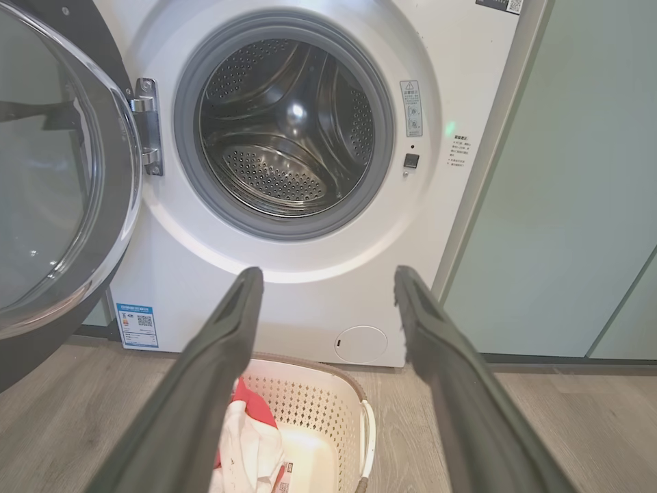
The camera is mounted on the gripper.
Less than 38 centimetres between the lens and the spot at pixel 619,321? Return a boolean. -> False
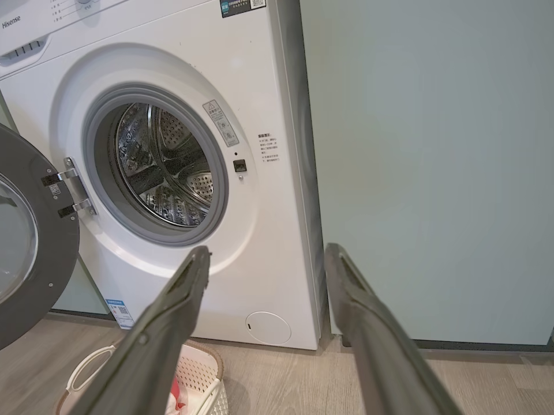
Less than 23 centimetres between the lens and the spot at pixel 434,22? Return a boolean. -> False
